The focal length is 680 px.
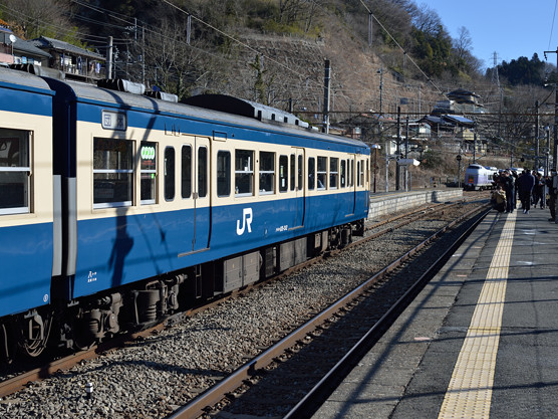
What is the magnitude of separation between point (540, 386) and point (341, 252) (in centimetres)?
1150

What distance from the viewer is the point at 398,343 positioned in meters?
7.91

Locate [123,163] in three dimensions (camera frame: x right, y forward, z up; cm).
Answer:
(-174, 765, 52)

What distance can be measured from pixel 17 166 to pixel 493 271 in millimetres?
9673

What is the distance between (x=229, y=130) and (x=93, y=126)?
3.32 meters

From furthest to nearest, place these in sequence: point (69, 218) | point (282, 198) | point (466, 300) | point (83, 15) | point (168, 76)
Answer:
1. point (83, 15)
2. point (168, 76)
3. point (282, 198)
4. point (466, 300)
5. point (69, 218)

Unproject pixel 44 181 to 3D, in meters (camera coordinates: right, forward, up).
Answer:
(-2.18, 6.36, 0.26)

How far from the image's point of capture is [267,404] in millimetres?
6405

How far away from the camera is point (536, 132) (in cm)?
4653

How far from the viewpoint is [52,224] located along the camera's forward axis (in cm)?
648

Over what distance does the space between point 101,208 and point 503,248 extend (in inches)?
476

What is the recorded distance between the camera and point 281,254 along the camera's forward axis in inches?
519

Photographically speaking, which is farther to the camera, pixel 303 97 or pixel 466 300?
pixel 303 97

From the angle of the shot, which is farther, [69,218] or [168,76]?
[168,76]

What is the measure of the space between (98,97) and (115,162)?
756 mm

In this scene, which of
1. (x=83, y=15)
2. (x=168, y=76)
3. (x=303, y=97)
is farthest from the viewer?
(x=83, y=15)

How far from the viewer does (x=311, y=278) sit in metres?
13.5

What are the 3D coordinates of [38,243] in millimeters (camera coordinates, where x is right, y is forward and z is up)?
(-2203, 6275, -313)

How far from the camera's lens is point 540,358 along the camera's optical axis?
7.00 metres

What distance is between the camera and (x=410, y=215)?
31202 millimetres

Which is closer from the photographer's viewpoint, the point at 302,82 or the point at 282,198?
the point at 282,198

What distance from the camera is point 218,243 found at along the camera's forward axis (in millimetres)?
9961

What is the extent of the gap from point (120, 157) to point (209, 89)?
3551 centimetres
